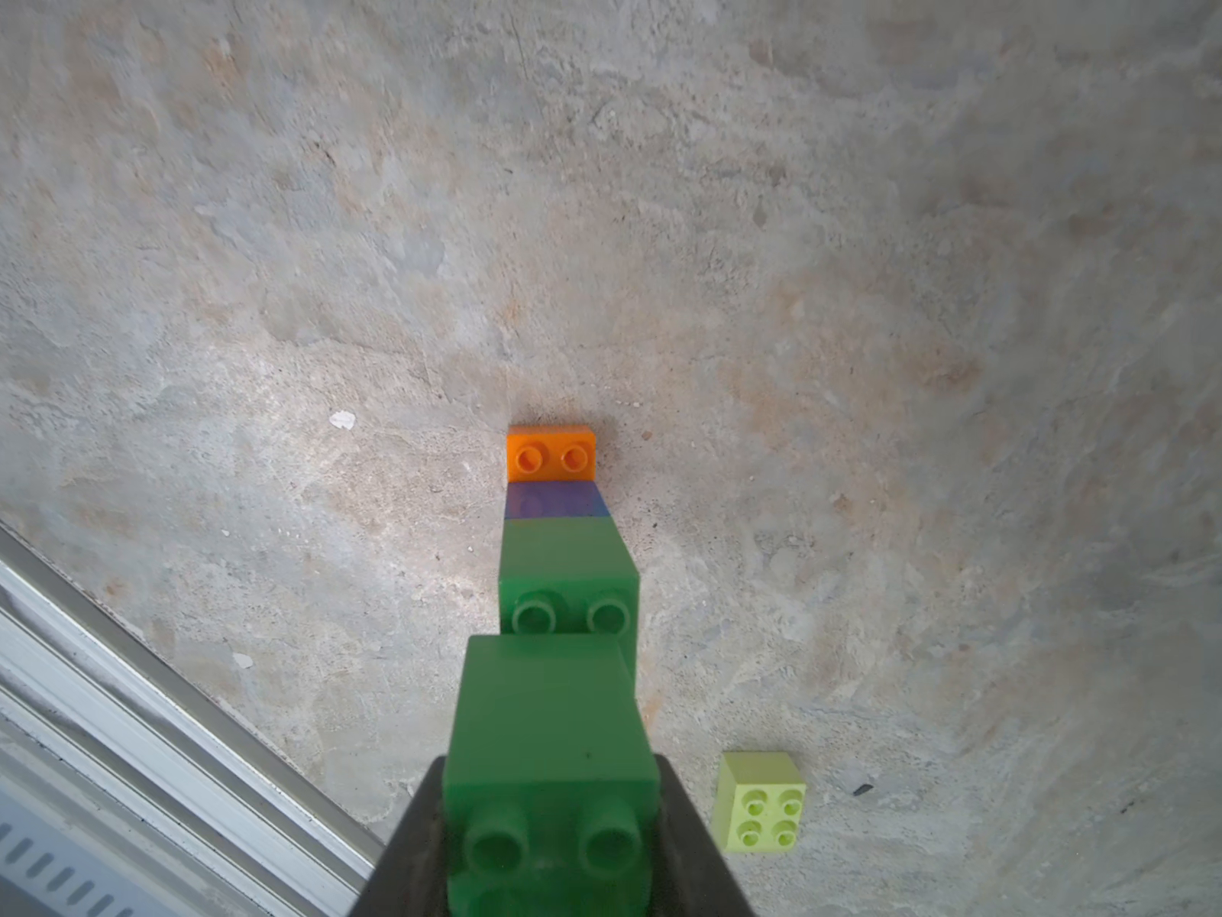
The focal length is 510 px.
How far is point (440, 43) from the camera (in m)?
0.169
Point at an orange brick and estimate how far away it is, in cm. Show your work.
Position in the image: (550, 453)
Opposite edges: (507, 454), (595, 452)
Size in the image = √((595 − 507)² + (454 − 452)²) = 88 px
Physical size ≈ 3.2 cm
Distance = focal length × physical size ÷ size in the image = 510 × 3.2 ÷ 88 = 18.5 cm
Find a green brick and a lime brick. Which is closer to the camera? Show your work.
Green brick: pixel (550, 785), depth ≈ 7.2 cm
Lime brick: pixel (759, 788), depth ≈ 22.7 cm
Compare the depths: 7.2 < 22.7
Answer: green brick
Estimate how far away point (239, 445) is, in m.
0.200
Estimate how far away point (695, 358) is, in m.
0.198
